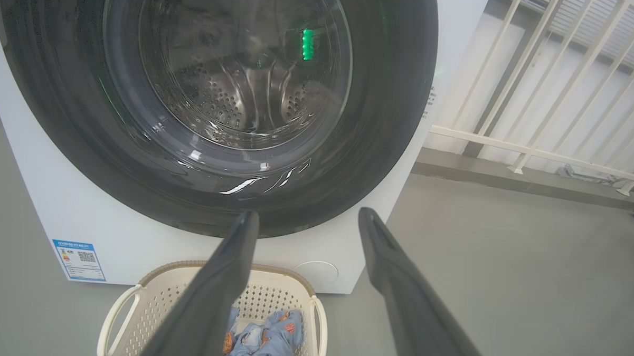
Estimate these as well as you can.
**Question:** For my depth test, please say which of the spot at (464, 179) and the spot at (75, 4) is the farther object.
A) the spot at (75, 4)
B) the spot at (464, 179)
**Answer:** B) the spot at (464, 179)

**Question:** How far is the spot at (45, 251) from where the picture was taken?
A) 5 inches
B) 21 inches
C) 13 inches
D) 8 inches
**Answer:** B) 21 inches

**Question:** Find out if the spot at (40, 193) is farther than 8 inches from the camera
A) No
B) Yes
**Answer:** B) Yes

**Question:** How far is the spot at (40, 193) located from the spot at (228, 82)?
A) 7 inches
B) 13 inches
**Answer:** B) 13 inches

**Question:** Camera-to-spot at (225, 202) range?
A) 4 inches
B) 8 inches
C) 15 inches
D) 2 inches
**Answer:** C) 15 inches

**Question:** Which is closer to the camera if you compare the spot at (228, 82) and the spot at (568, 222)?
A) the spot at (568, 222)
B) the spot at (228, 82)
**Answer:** B) the spot at (228, 82)

